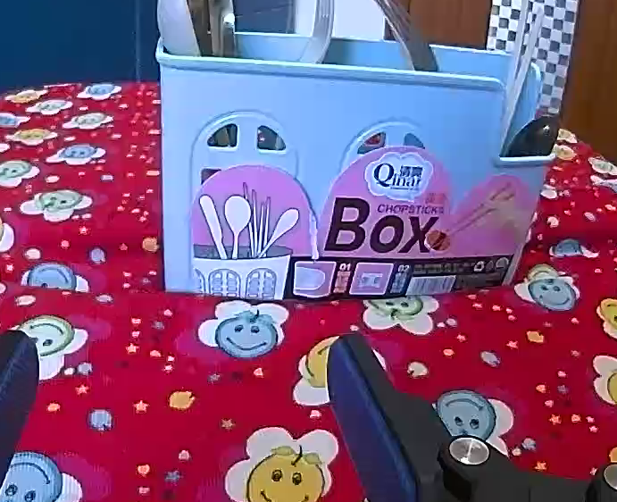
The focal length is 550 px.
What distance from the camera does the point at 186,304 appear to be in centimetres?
24.3

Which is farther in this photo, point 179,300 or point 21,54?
point 21,54

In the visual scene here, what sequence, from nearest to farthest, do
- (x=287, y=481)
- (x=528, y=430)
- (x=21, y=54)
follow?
(x=287, y=481) → (x=528, y=430) → (x=21, y=54)

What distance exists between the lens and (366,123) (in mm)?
219

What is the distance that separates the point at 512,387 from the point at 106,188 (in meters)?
0.255

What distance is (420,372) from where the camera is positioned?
221mm

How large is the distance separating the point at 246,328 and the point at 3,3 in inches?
27.25

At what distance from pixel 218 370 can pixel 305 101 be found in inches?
4.36

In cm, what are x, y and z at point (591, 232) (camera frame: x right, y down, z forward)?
(20.2, -0.8, 35.4)

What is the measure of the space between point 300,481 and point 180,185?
129mm

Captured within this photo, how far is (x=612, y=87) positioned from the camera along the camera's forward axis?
4.485 ft

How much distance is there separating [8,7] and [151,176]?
0.541 m

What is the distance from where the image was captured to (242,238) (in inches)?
9.37

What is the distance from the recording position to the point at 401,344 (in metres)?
0.235

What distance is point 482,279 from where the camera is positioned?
0.924ft

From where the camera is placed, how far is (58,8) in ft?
2.456

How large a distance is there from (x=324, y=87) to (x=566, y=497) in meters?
0.170

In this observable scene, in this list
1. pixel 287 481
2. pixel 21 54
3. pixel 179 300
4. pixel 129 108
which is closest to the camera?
pixel 287 481

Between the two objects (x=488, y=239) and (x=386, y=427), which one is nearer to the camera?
(x=386, y=427)

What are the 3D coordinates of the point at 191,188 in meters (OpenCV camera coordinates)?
(-0.049, -0.026, 0.227)

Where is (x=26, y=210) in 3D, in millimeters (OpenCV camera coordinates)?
(-163, -22, 290)

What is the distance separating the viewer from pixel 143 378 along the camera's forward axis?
0.203m

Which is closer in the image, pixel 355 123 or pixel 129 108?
pixel 355 123
